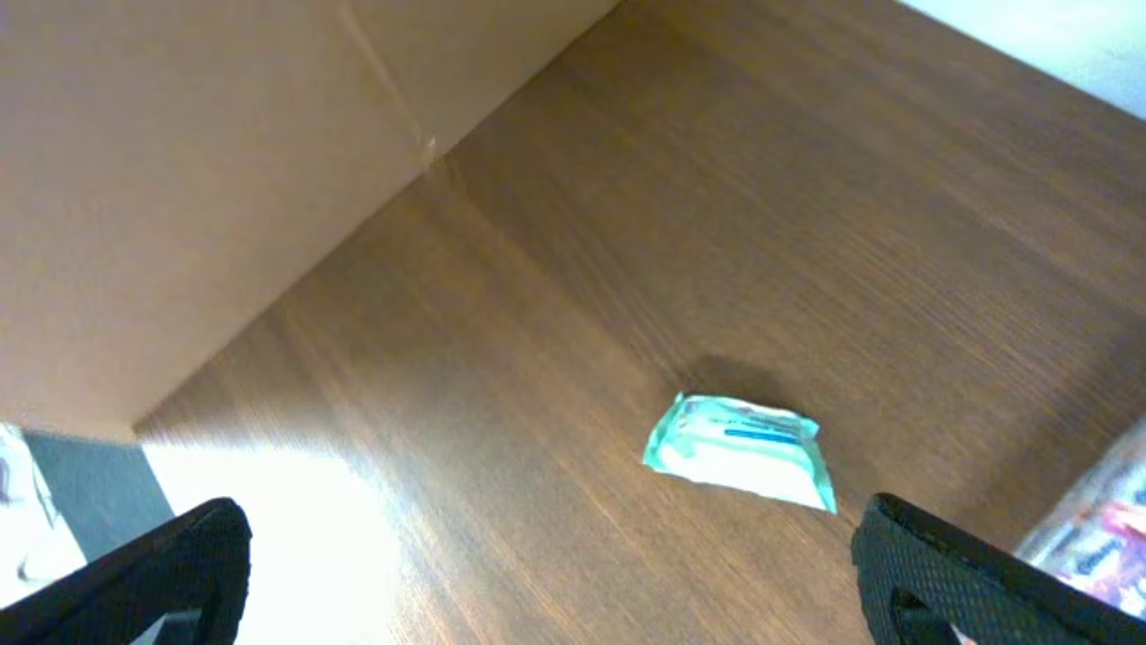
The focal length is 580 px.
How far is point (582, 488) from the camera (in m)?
0.445
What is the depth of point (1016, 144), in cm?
47.3
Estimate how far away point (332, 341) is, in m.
0.535
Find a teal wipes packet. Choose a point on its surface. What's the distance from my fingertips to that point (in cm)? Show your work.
Where the fingertips would meet: at (568, 530), depth ≈ 9.5 cm
Teal wipes packet: at (726, 441), depth ≈ 39.1 cm
Forward = object depth − fingertip depth = 39.1 − 9.5 = 29.6 cm
Right of the fingertips ≈ 10.3 cm
Down from the fingertips ≈ 4.5 cm
Straight-line distance = √(forward² + right² + down²) = √(29.6² + 10.3² + 4.5²) = 31.7 cm
